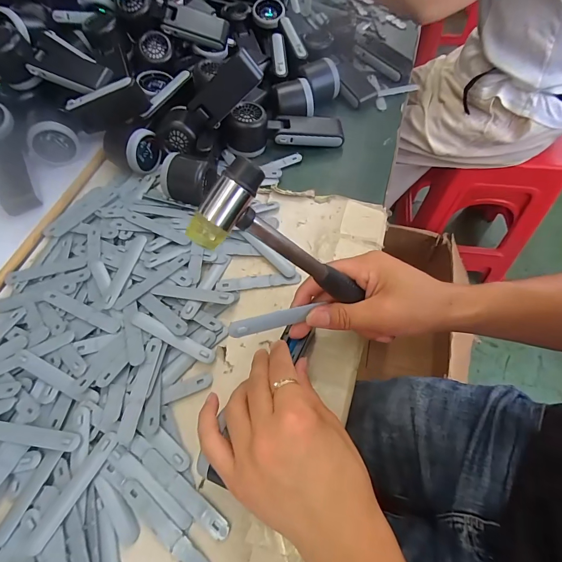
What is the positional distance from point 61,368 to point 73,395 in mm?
31

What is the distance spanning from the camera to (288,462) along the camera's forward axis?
0.203m

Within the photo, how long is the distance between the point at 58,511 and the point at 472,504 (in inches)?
16.15

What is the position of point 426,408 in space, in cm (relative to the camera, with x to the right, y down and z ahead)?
(20.2, 17.7, 46.1)

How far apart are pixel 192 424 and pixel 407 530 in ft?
1.072

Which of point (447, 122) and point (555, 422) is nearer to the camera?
point (555, 422)

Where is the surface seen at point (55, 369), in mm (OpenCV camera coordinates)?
(-217, 86, 321)

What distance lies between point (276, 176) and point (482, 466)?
1.440 feet

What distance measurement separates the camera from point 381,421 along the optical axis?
0.477 meters

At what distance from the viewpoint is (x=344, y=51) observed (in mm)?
551

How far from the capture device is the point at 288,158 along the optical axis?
1.553 ft

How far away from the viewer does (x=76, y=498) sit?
276 millimetres

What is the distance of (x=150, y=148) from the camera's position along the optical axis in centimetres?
45.8

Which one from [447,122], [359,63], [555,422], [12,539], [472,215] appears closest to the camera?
[12,539]

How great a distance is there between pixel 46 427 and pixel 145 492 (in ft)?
0.356

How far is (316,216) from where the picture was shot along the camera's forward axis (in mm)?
426

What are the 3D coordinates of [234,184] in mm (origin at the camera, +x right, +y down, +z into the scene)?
(-28, -57, 197)

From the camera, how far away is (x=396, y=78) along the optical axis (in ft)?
1.800

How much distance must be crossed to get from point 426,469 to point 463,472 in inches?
1.88

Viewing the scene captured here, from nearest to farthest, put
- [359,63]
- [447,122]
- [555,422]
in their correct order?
1. [555,422]
2. [359,63]
3. [447,122]

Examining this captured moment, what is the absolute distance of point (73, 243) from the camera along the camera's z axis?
401 mm

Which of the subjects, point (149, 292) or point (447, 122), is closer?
point (149, 292)
